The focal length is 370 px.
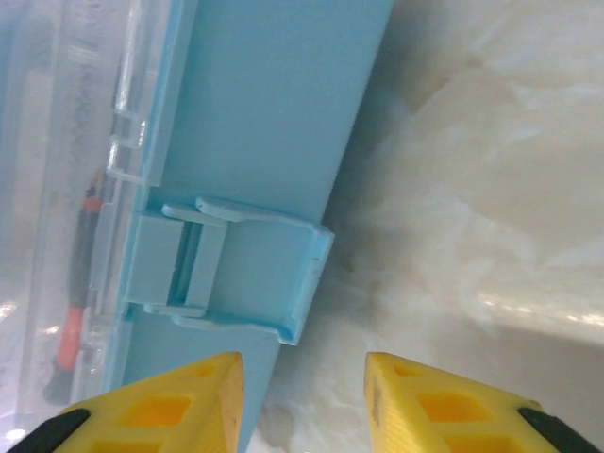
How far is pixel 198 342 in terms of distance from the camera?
0.446 ft

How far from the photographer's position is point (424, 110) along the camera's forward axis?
0.148 meters

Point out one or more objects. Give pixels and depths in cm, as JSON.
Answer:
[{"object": "blue latch", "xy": [240, 273], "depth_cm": 13.0}]

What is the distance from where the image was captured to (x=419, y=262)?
0.143 meters

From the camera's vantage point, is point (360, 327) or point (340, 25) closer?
point (340, 25)

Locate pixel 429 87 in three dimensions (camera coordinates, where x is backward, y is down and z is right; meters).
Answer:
(-0.147, -0.057, 0.051)

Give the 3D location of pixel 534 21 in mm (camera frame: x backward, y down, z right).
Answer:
(-116, -66, 74)

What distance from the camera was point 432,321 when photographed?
0.444 feet

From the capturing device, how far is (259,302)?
0.446 ft

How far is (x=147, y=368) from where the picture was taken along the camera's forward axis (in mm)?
129

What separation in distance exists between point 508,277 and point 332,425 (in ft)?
0.360

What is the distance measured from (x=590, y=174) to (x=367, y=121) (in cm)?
9.5

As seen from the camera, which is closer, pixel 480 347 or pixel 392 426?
pixel 392 426

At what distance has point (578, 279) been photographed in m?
0.101

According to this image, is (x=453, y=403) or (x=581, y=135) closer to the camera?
(x=453, y=403)

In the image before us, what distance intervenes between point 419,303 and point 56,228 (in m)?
0.138

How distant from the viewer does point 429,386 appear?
72 millimetres

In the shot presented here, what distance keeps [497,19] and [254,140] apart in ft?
0.306
